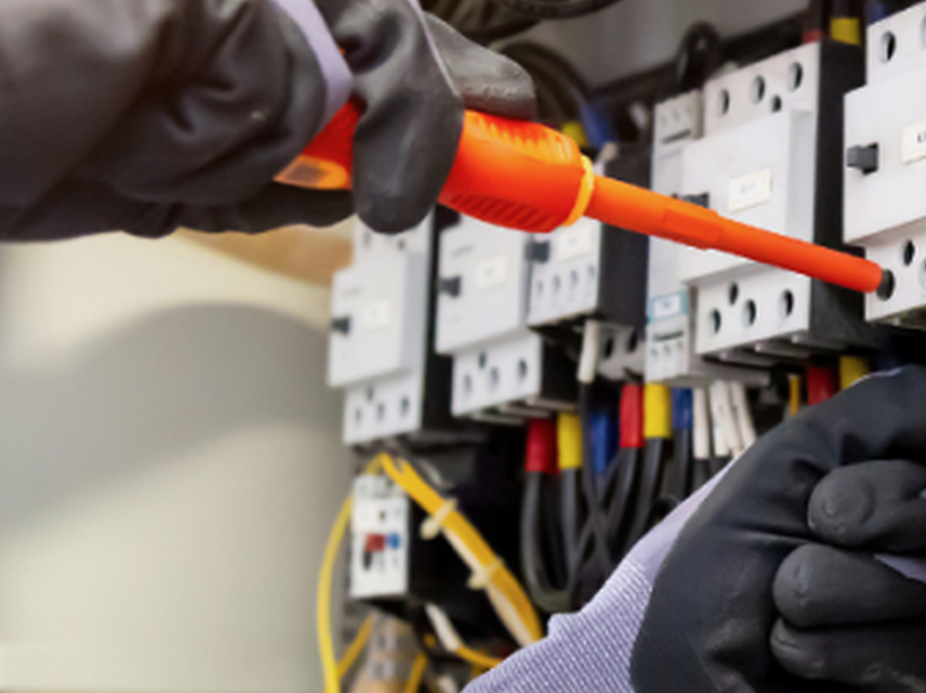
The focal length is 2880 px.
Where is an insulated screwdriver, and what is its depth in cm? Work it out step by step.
Pixel: (573, 193)
Edges: (316, 138), (880, 275)
Apparent span = sqrt((880 - 316)^2 + (275 - 138)^2) = 580 px
True span ≈ 15.0 cm
Distance = focal length * true span / apparent span = 2880 * 15.0 / 580 = 74.5 cm
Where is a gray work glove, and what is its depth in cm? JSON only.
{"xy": [724, 645], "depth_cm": 74.9}
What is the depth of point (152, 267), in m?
1.067
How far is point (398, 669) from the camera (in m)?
1.042
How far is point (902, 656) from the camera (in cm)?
75.7
